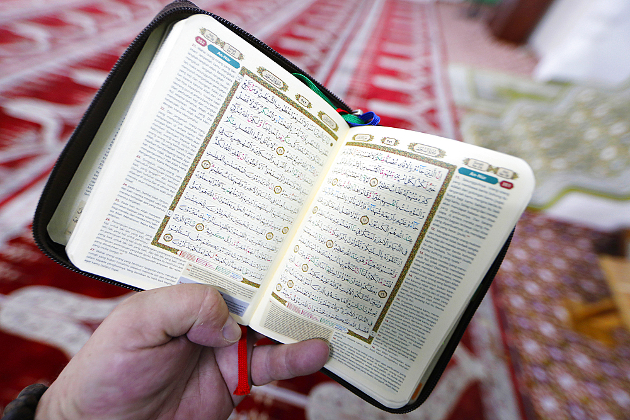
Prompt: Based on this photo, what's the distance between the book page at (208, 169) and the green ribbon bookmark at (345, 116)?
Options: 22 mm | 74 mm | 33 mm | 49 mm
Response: 74 mm

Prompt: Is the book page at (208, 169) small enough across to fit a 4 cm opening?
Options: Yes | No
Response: No

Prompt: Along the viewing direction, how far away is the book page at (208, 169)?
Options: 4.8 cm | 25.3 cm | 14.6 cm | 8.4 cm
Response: 14.6 cm

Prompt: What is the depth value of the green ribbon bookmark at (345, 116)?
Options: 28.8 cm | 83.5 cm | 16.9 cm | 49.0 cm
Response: 16.9 cm

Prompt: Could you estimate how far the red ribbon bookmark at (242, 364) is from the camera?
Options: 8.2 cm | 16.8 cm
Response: 16.8 cm

